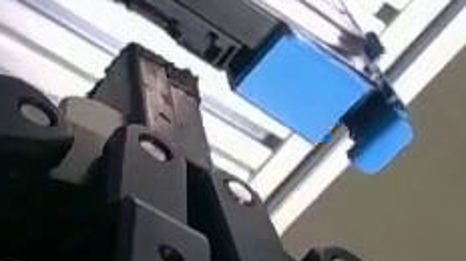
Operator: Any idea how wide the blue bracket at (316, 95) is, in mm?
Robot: around 20 millimeters
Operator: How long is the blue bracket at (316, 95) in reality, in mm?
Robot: around 42 millimeters
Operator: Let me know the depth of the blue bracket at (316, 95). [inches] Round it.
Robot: around 7 inches
